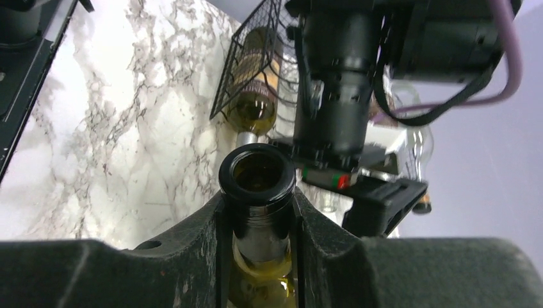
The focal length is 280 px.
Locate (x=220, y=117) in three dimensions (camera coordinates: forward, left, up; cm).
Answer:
(43.5, 8.2, 5.9)

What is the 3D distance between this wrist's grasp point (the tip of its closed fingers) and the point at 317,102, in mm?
82

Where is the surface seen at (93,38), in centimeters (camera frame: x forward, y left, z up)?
(34.2, 22.4, 14.6)

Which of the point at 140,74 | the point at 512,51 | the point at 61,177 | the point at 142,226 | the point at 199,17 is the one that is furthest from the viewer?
the point at 199,17

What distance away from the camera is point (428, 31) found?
0.173 m

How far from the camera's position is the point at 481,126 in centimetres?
62.6

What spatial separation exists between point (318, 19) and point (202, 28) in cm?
35.3

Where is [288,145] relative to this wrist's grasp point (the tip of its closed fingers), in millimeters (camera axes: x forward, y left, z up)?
(56, -17, 27)

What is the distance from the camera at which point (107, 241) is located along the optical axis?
10.94 inches

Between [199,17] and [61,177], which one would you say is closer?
[61,177]

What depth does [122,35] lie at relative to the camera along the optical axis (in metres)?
0.372

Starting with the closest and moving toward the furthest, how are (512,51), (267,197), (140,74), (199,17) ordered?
1. (267,197)
2. (512,51)
3. (140,74)
4. (199,17)

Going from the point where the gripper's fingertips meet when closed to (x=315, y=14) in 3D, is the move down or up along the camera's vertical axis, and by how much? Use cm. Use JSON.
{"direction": "up", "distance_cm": 11.6}

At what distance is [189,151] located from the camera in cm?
37.8

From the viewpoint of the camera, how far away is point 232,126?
44.5cm

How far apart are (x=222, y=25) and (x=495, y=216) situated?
2.178 ft

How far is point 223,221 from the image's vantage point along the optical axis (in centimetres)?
9.4

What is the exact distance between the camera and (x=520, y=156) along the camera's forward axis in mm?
556

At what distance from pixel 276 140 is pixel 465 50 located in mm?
140

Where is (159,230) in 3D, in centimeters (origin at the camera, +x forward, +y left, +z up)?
(31.5, 13.0, -8.4)

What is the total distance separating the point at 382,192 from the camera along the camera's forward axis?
0.171m

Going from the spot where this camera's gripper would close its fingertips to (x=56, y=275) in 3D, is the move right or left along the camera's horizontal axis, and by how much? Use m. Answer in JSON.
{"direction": "left", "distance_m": 0.020}

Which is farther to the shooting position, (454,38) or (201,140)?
(201,140)

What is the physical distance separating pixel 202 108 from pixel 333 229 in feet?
1.219

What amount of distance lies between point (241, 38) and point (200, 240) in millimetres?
503

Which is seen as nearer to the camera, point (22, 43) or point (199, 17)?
point (22, 43)

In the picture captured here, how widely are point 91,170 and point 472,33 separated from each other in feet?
1.145
